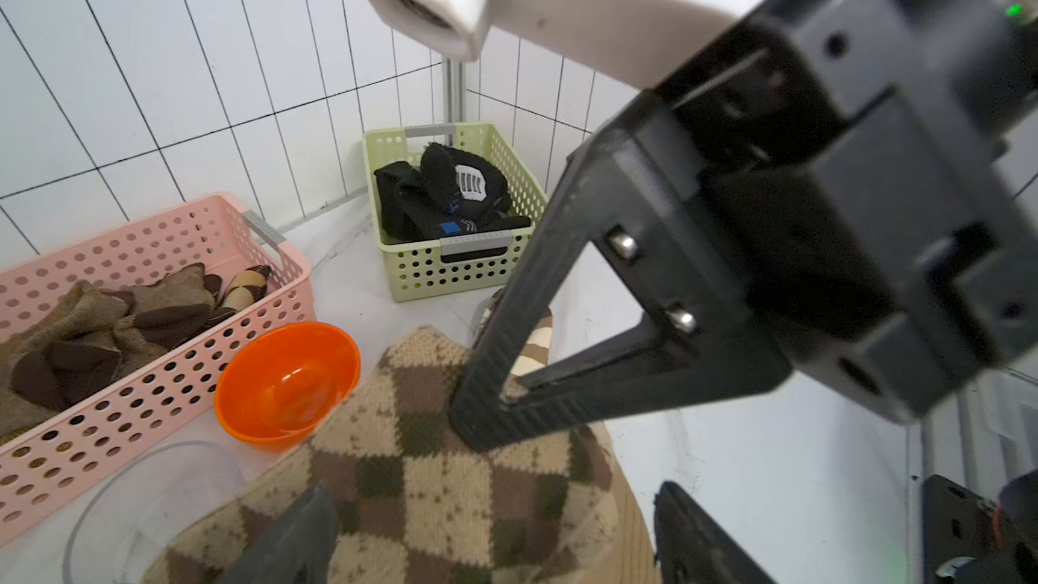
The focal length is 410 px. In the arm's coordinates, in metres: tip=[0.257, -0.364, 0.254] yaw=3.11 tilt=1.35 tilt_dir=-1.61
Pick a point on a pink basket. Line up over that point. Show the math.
Pink basket: pixel (63, 458)
Spot straight below the gripper: below the image
Offset right in the image ≈ -0.293 m
Offset up in the image ≈ 0.106 m
Image right, in the arm's axes = (cos(yaw), sin(yaw)) = (cos(3.11), sin(3.11)) = (-1.000, 0.032)
Image up, in the arm's axes = (-sin(yaw), cos(yaw)) = (-0.032, -1.000)
Move = offset right * image right + offset up * image up = -0.293 * (-1.000, 0.032) + 0.106 * (-0.032, -1.000) = (0.290, -0.115) m
Goal = tip + move = (0.257, -0.364) + (0.290, -0.115) = (0.547, -0.479) m
Length of the move = sqrt(0.290^2 + (-0.115)^2) = 0.312 m
Lined up already (within 0.02 m)? 0.312 >= 0.02, so no
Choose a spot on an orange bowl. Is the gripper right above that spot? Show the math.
Orange bowl: pixel (292, 375)
Spot straight below the gripper: below the image
Offset right in the image ≈ -0.162 m
Offset up in the image ≈ 0.189 m
Image right, in the arm's axes = (cos(yaw), sin(yaw)) = (cos(3.11), sin(3.11)) = (-1.000, 0.032)
Image up, in the arm's axes = (-sin(yaw), cos(yaw)) = (-0.032, -1.000)
Move = offset right * image right + offset up * image up = -0.162 * (-1.000, 0.032) + 0.189 * (-0.032, -1.000) = (0.156, -0.194) m
Goal = tip + move = (0.257, -0.364) + (0.156, -0.194) = (0.413, -0.558) m
Length of the move = sqrt(0.156^2 + (-0.194)^2) = 0.249 m
Lined up (within 0.02 m)? 0.249 >= 0.02, so no
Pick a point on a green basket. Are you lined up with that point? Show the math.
Green basket: pixel (429, 270)
Spot straight below the gripper: below the image
Offset right in the image ≈ -0.047 m
Offset up in the image ≈ 0.315 m
Image right, in the arm's axes = (cos(yaw), sin(yaw)) = (cos(3.11), sin(3.11)) = (-1.000, 0.032)
Image up, in the arm's axes = (-sin(yaw), cos(yaw)) = (-0.032, -1.000)
Move = offset right * image right + offset up * image up = -0.047 * (-1.000, 0.032) + 0.315 * (-0.032, -1.000) = (0.037, -0.317) m
Goal = tip + move = (0.257, -0.364) + (0.037, -0.317) = (0.294, -0.681) m
Length of the move = sqrt(0.037^2 + (-0.317)^2) = 0.319 m
Lined up (within 0.02 m)? 0.319 >= 0.02, so no
